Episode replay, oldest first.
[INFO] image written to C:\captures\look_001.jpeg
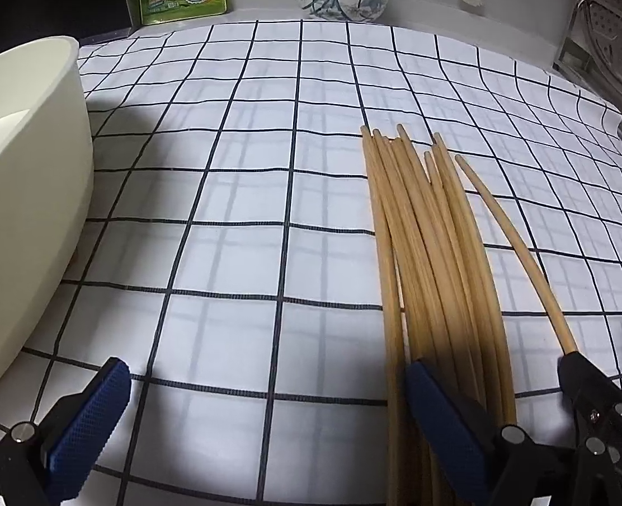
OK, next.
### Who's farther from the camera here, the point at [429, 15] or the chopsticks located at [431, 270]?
the point at [429, 15]

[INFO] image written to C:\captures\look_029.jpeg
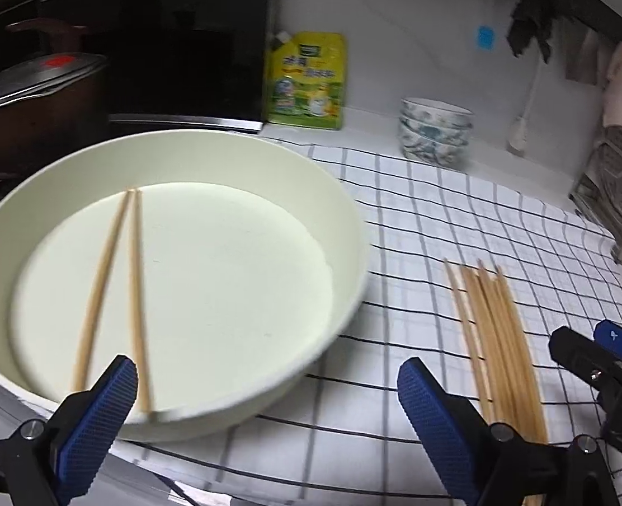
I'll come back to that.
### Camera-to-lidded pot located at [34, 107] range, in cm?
22.6 centimetres

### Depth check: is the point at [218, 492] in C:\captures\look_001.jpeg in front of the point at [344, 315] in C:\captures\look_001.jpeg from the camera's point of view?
yes

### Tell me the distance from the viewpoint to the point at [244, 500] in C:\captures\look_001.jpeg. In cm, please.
8.9 centimetres

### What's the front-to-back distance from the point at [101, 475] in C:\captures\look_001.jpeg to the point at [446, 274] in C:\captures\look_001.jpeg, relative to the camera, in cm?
6.2 centimetres

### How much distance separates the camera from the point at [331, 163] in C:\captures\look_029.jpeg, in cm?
45.3 centimetres

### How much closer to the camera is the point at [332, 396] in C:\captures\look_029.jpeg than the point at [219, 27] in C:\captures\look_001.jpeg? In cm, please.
8.4 centimetres

